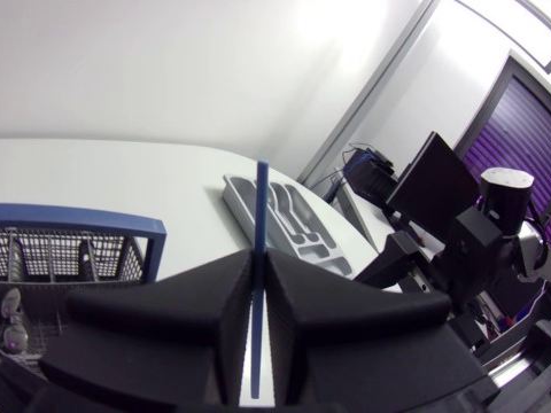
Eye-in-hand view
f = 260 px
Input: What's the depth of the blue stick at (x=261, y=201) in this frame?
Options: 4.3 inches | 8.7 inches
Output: 4.3 inches
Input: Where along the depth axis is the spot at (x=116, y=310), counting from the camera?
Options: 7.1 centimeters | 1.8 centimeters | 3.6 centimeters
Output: 3.6 centimeters
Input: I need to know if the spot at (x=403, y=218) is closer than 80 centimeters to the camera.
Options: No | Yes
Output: No
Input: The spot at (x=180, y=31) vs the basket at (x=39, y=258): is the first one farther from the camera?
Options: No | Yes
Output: Yes
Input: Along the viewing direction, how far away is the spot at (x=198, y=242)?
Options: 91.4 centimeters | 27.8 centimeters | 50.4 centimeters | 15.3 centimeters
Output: 50.4 centimeters
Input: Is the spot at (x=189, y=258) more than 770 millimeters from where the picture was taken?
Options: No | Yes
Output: No
